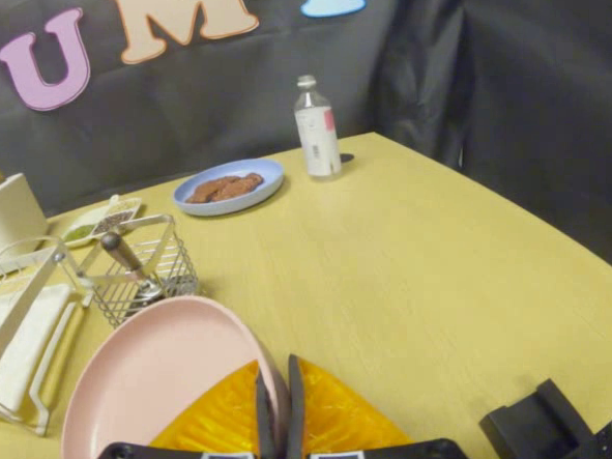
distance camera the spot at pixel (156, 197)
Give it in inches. 27.2 in.
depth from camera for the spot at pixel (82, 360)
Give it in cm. 28.3 cm.
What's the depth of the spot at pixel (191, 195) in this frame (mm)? 633 mm.
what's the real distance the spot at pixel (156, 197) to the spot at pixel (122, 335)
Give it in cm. 53.5 cm.
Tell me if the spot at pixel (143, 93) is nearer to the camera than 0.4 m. No.
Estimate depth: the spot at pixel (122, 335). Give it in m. 0.221 m.
